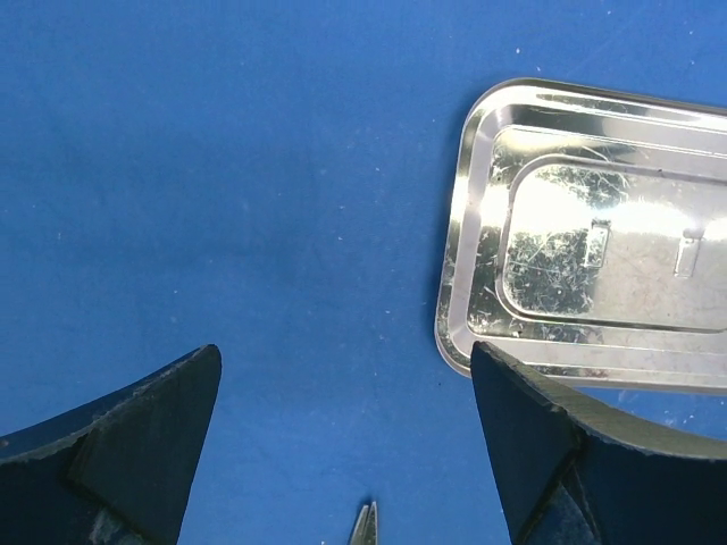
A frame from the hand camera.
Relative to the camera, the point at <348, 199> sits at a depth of 23.5 cm.
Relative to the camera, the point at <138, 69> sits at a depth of 21.3 cm.
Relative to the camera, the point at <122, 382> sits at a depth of 23.8 cm.
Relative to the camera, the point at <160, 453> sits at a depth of 10.3 cm.
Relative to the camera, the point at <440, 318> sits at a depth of 25.0 cm.
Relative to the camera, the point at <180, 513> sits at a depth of 11.3 cm.
